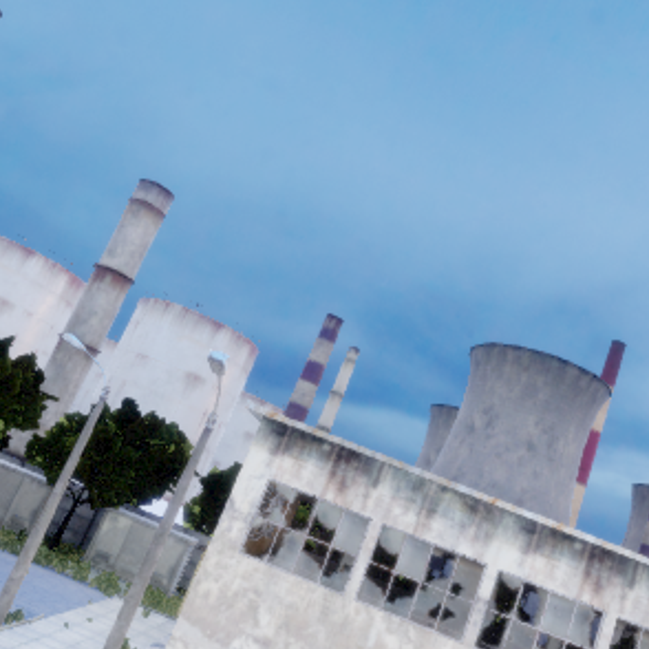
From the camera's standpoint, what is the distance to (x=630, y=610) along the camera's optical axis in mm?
22291

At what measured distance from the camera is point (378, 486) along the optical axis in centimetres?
2366

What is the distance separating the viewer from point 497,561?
2284 centimetres

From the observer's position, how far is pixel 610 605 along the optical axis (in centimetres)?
2234

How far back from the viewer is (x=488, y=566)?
898 inches

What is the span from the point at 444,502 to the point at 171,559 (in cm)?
2370

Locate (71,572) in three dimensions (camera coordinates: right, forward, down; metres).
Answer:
(-13.10, 37.13, 13.18)

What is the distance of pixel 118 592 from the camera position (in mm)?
37171

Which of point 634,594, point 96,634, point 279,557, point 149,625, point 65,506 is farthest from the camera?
point 65,506

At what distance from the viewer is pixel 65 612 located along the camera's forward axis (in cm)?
2969

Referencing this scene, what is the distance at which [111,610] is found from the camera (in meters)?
33.1

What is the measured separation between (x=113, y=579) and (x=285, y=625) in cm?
1852

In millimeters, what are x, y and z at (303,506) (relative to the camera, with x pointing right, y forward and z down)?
(-1322, 48741, 12895)

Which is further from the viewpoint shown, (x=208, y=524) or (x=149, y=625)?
(x=208, y=524)

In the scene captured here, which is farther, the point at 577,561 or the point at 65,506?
the point at 65,506

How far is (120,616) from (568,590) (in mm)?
13980

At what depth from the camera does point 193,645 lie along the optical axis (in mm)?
22433

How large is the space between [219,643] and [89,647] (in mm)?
6766

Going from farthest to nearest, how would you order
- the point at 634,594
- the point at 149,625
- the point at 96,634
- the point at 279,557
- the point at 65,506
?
the point at 65,506 > the point at 279,557 > the point at 149,625 > the point at 96,634 > the point at 634,594

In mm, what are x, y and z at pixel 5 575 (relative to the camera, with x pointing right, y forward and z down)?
(-14266, 32117, 11452)

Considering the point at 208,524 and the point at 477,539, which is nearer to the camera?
the point at 477,539

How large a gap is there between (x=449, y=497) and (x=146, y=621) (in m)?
18.2

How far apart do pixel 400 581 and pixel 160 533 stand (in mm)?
28922
